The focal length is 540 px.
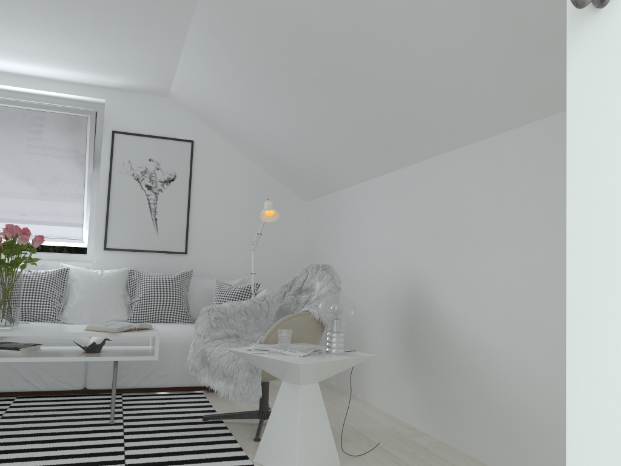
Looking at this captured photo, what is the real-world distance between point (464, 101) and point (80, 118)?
11.3 ft

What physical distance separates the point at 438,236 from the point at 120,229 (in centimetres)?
295

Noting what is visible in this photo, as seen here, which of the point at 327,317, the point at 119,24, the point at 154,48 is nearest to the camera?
the point at 327,317

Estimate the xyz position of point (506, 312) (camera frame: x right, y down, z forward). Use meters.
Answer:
(0.93, 0.38, 2.55)

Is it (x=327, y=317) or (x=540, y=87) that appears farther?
(x=327, y=317)

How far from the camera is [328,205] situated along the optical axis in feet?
15.8

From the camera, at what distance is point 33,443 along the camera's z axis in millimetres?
2647

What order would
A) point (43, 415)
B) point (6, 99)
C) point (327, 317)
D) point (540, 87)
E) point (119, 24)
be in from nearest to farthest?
point (540, 87)
point (327, 317)
point (43, 415)
point (119, 24)
point (6, 99)

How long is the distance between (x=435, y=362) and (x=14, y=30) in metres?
3.55

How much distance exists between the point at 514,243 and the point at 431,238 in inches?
28.2

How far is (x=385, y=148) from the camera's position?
349 centimetres

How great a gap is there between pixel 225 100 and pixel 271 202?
47.2 inches

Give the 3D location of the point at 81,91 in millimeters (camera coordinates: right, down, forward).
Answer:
(-2027, -1254, 4761)

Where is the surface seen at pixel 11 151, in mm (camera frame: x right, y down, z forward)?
(-2583, -704, 4642)

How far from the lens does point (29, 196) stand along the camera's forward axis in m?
4.85

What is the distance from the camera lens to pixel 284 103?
374 cm

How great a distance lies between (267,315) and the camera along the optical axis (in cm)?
348

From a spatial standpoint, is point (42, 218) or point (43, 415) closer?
point (43, 415)

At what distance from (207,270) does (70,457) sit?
2.66 metres

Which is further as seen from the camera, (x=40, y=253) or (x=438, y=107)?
(x=40, y=253)

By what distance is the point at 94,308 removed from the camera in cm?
413

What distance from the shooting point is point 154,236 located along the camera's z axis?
4.89 meters

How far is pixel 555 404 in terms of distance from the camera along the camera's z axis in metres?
2.23
